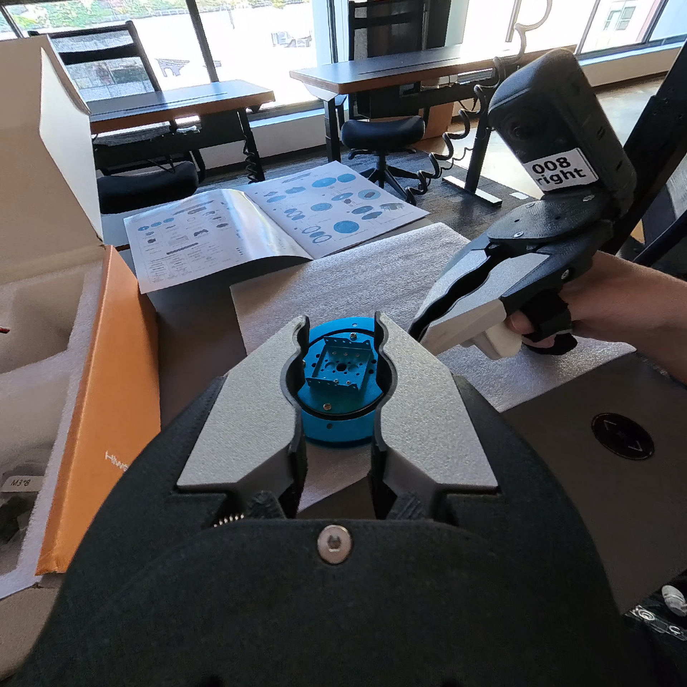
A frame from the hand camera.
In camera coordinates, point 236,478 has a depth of 6 cm.
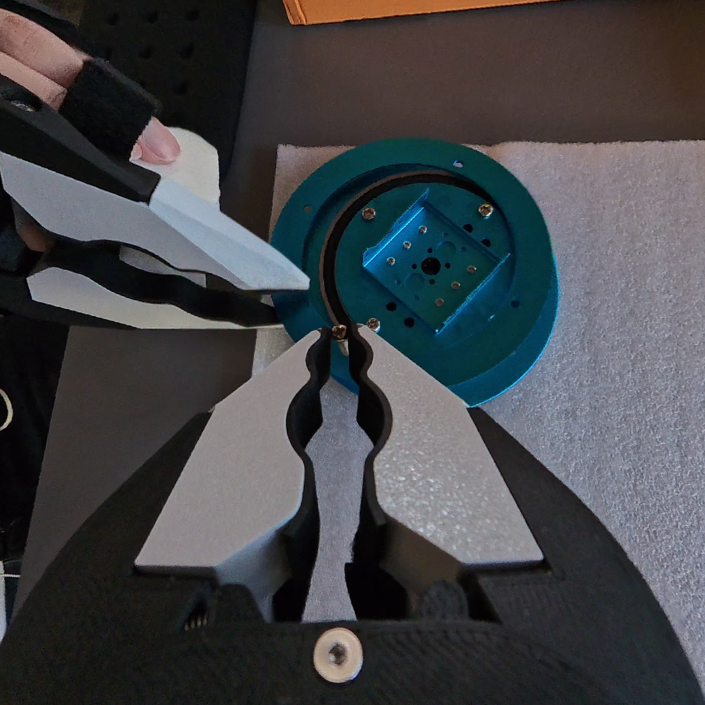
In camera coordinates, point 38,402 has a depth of 33 cm.
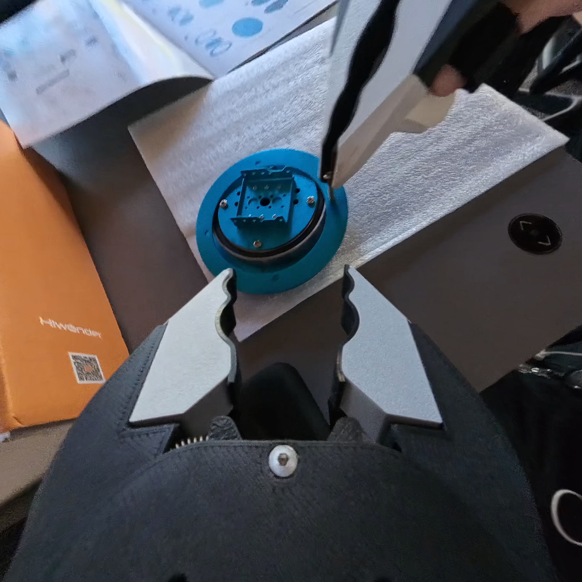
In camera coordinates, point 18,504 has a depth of 16 cm.
